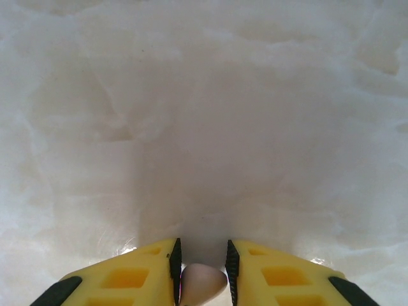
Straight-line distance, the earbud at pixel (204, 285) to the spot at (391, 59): 0.096 metres.
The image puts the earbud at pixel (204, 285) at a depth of 0.089 metres.
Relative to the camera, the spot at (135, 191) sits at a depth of 0.090 metres.
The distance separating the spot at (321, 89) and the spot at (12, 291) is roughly 0.141 metres.
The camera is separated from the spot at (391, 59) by 0.076 metres.
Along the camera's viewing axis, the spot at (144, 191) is 0.090 metres out.
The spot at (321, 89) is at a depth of 0.079 metres.
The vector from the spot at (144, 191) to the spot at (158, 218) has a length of 0.011 metres.
